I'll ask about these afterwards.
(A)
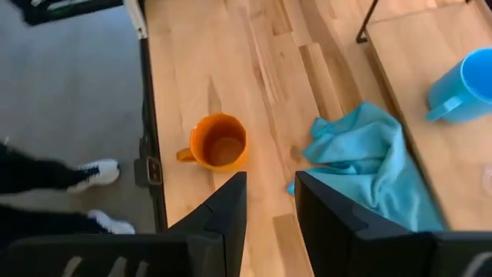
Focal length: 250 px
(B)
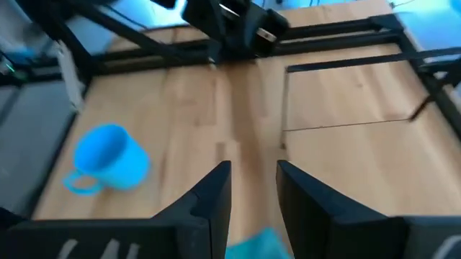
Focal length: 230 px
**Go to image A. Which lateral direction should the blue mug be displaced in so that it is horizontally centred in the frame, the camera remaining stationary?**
left

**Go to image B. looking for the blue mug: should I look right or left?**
left

